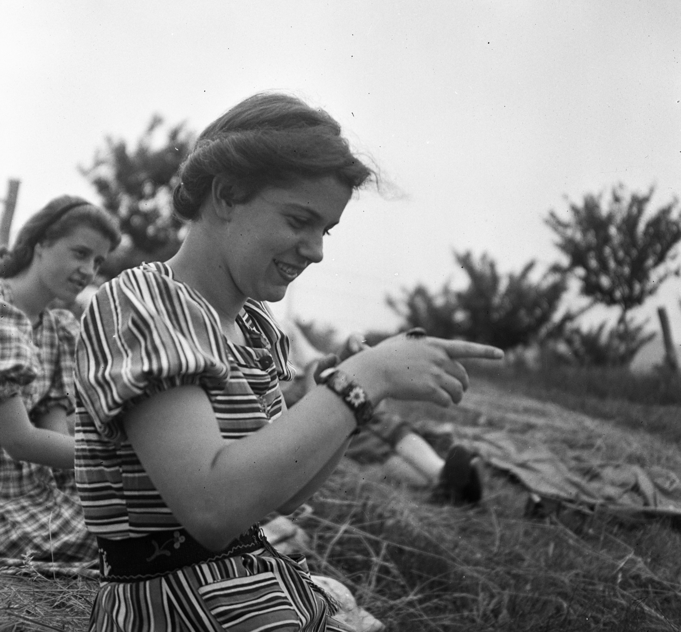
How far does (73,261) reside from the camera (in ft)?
7.11

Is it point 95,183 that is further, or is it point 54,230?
point 95,183

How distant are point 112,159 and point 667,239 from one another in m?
6.22

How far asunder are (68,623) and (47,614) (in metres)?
0.05

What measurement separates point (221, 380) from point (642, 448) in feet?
11.6

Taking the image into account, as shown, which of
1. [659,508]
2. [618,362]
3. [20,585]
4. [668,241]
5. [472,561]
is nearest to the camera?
[20,585]

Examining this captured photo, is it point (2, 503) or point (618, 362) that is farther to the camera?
point (618, 362)

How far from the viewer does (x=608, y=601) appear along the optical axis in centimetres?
208

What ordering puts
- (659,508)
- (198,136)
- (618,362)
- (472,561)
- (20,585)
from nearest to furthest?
1. (198,136)
2. (20,585)
3. (472,561)
4. (659,508)
5. (618,362)

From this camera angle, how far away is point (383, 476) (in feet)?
11.3

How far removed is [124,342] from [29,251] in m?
1.44

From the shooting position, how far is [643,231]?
589 cm

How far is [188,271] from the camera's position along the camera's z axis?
3.68 feet

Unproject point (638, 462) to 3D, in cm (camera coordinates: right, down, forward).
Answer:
(147, 72, 363)

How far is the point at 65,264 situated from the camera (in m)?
2.14

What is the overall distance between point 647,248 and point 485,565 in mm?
4158

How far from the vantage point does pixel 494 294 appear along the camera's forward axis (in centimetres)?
1152

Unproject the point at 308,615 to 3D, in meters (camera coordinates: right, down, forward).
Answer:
(-0.05, 0.45, 1.10)

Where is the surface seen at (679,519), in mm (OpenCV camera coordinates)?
(1344, 810, 2932)

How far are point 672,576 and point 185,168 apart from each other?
6.60 feet

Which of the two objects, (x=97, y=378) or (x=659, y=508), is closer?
(x=97, y=378)

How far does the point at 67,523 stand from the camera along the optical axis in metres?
1.88

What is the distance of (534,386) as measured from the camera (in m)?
6.56
